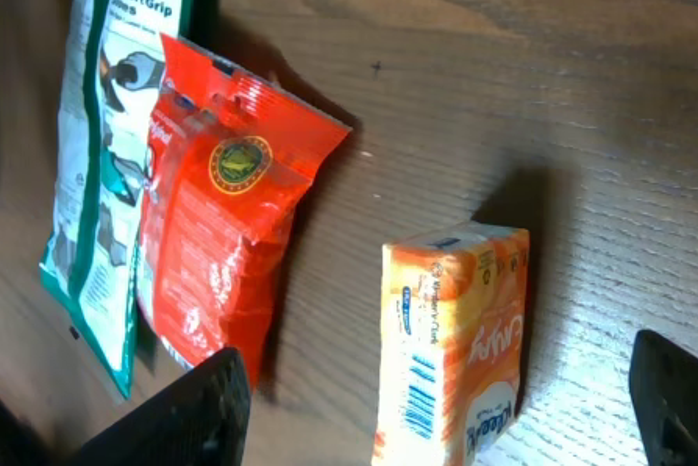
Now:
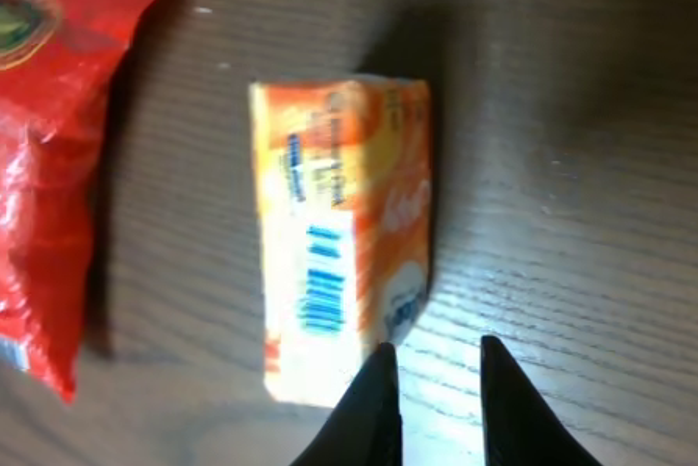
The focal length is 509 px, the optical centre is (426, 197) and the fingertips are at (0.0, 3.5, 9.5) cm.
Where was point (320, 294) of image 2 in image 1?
[417, 406]
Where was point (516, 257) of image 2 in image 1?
[600, 391]
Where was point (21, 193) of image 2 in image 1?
[232, 278]
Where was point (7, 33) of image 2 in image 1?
[240, 170]
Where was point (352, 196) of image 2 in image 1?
[444, 338]
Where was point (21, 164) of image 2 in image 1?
[234, 260]
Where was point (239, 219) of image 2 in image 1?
[378, 313]
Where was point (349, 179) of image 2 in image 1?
[442, 325]
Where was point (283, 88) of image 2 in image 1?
[403, 251]
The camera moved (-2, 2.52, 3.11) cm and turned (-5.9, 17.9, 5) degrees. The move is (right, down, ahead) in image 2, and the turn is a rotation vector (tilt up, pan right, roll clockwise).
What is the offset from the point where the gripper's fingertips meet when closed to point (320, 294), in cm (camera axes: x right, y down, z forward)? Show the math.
In image 1: (417, 406)
Lens distortion: small
Without the rotation = (417, 406) rotated by (5.9, -17.9, -5) degrees = (272, 362)
Parallax in y = 362 − 294 = 68 px
Pixels from centre = 362 − 197 = 165 px
Depth = (focal length × move down − pixels from centre × move ahead) ÷ parallax = (509 × 2.52 − 165 × 3.11) ÷ 68 = (1282.68 − 513.15) ÷ 68 = 769.53 ÷ 68 = 11.3 cm
Right of the camera = (x − centre x) × depth ÷ focal length = (320 − 426) × 11.3 ÷ 509 = -2.4 cm
Down from the camera = (y − centre y) × depth ÷ focal length = (294 − 197) × 11.3 ÷ 509 = 2.2 cm
From the fingertips = (right, down, depth) − fingertips = (-2.4, 2.2, 11.3) − (0.0, 3.5, 9.5) = (-2.4, -1.3, 1.8) cm
Between the fingers? no
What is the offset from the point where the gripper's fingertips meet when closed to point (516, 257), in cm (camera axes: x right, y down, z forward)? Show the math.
In image 1: (600, 391)
Lens distortion: small
Without the rotation = (600, 391) rotated by (5.9, -17.9, -5) degrees = (444, 316)
Parallax in x = 444 − 516 = -72 px
Pixels from centre = 444 − 426 = 18 px
Depth = (focal length × move right − pixels from centre × move ahead) ÷ parallax = (509 × (-2) − 18 × 3.11) ÷ (-72) = (-1018 − 55.98) ÷ (-72) = -1073.98 ÷ (-72) = 14.9 cm
Right of the camera = (x − centre x) × depth ÷ focal length = (516 − 426) × 14.9 ÷ 509 = 2.6 cm
Down from the camera = (y − centre y) × depth ÷ focal length = (257 − 197) × 14.9 ÷ 509 = 1.8 cm
From the fingertips = (right, down, depth) − fingertips = (2.6, 1.8, 14.9) − (0.0, 3.5, 9.5) = (2.6, -1.7, 5.4) cm
Between the fingers? no
